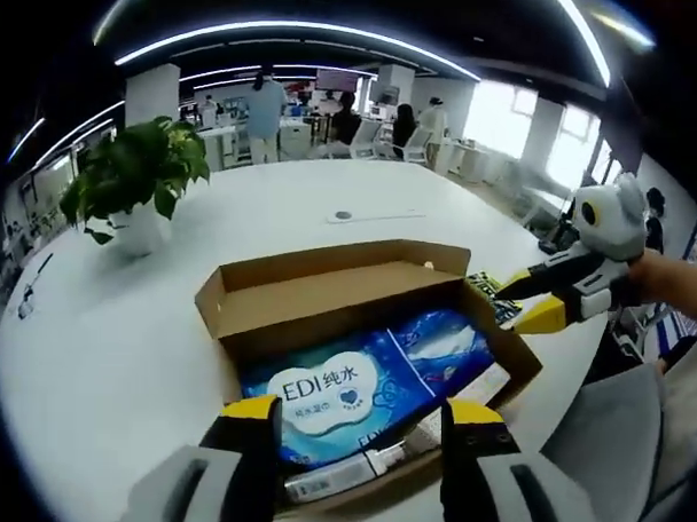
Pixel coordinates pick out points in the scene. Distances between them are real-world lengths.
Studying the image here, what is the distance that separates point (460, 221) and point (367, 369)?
0.584 metres

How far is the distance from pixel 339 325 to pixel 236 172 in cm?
86.5

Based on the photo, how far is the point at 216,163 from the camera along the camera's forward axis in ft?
8.144

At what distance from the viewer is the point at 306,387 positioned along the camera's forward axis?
0.203 meters

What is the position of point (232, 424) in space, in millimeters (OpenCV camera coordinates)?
(-46, 60, 68)

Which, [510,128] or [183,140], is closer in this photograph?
[183,140]

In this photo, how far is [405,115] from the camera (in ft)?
8.191

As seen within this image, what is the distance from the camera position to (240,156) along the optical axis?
2.579m

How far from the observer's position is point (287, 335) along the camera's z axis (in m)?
0.212

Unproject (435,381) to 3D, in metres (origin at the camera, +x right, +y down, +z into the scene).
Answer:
(0.086, 0.119, 0.207)

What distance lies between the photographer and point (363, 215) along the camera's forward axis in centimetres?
59.0

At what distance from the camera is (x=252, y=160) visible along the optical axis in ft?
8.087

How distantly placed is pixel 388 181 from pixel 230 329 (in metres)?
0.799

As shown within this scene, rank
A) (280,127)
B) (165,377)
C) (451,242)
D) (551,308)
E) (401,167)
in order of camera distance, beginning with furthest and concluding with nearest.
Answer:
(280,127)
(401,167)
(451,242)
(165,377)
(551,308)

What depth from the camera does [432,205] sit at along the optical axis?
28.57 inches

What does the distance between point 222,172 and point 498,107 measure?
5125 mm

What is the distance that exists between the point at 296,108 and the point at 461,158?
3628 mm

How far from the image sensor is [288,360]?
223 millimetres

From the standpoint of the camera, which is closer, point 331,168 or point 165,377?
point 165,377

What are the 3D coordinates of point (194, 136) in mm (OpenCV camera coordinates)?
(-350, -294, 413)

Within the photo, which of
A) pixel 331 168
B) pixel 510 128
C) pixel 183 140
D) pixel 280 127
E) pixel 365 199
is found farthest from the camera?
pixel 510 128

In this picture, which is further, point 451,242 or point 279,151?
point 279,151

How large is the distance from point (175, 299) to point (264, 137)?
2.573 metres
